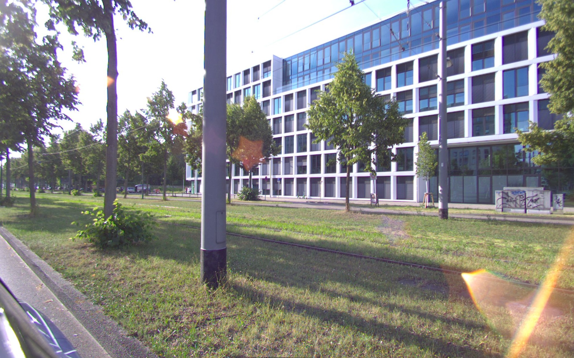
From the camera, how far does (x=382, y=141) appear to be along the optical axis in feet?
44.6

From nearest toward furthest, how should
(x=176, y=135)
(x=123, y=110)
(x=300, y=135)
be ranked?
(x=176, y=135)
(x=123, y=110)
(x=300, y=135)

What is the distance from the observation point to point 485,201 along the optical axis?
32.5 metres

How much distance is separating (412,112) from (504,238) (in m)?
30.8

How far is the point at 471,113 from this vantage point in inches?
1251

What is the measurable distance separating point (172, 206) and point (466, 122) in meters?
30.5

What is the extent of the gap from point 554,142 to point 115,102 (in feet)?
73.3

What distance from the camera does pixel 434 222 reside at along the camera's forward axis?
11315 millimetres

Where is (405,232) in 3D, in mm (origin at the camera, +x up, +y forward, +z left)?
(-1592, 8967, -3707)

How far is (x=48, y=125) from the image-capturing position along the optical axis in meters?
12.3

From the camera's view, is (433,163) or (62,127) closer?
(62,127)

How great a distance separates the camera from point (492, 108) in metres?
30.6

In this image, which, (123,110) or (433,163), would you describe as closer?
(433,163)

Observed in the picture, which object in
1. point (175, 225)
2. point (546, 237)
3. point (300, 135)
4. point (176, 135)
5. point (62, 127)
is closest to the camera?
point (546, 237)

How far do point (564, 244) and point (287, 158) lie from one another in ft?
141

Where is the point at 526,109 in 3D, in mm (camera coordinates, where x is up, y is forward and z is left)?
(6464, 28756, -23571)

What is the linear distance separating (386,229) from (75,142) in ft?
176

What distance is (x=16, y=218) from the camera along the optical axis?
39.7 feet

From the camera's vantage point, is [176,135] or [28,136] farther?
[176,135]

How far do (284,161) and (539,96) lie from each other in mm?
32701

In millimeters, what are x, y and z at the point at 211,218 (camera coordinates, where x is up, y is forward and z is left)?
(-1696, 12839, 3057)

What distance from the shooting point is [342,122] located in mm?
14998

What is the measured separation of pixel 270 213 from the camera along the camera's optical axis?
15.8 meters
